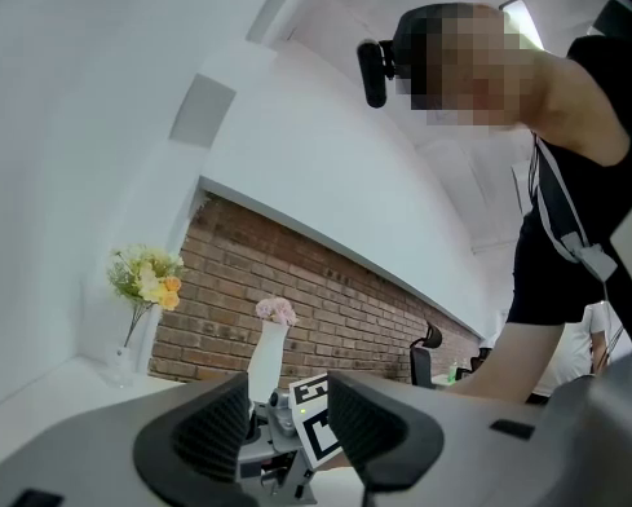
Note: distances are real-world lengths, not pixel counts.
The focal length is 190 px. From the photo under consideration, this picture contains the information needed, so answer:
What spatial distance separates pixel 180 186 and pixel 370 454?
687 millimetres

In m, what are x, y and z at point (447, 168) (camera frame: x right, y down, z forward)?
(1.563, -1.038, 2.093)

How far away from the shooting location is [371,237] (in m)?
1.096

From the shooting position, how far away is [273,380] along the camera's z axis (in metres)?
0.411

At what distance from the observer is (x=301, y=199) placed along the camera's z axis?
84.4 cm

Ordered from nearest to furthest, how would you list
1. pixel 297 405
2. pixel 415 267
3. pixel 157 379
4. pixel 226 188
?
pixel 297 405, pixel 157 379, pixel 226 188, pixel 415 267

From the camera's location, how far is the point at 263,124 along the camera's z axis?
0.808 m

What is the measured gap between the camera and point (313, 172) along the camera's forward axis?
3.031ft

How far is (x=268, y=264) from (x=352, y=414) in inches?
30.79

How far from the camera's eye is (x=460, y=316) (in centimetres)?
203.4

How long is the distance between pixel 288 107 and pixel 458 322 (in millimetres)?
2792

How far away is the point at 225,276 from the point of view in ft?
2.307

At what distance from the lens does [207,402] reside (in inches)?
2.36

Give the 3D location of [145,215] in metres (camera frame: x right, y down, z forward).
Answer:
(-0.462, -0.124, 0.423)

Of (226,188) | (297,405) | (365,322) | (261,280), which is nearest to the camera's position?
(297,405)

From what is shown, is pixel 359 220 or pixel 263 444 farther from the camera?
pixel 359 220

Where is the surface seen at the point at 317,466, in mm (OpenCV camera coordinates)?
(9, 205, 123)

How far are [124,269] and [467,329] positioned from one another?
357.1 centimetres

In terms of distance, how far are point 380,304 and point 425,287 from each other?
0.503 meters

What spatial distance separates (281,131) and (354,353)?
1215 mm

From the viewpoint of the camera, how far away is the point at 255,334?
2.345ft

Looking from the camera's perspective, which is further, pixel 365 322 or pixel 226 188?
pixel 365 322

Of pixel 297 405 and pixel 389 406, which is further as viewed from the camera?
pixel 297 405
